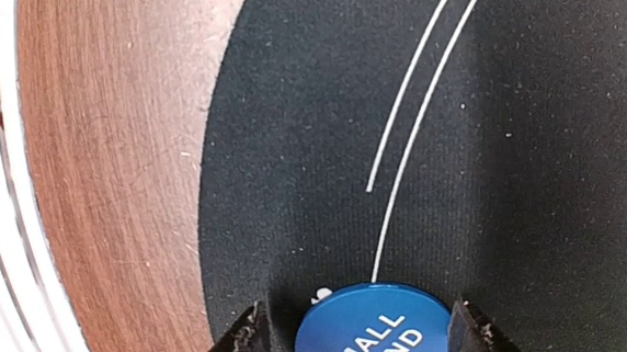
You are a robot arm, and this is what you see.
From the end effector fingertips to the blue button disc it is 0.008 metres.
